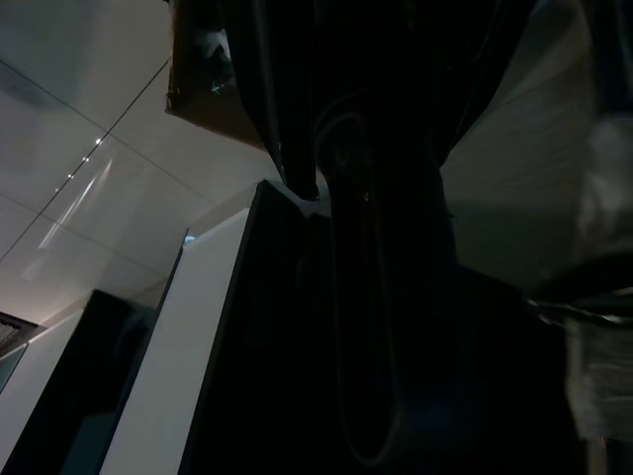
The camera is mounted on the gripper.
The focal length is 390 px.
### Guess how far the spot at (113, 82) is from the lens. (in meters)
Roughly 0.888 meters.

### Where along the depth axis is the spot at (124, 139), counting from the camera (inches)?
Roughly 40.0 inches.

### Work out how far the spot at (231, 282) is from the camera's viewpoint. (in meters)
Roughly 0.916 meters.

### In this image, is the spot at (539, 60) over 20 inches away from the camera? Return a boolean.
True

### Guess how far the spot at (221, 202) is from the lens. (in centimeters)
Roughly 117.4 centimeters.

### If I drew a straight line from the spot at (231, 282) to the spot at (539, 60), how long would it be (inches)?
Roughly 31.6 inches.

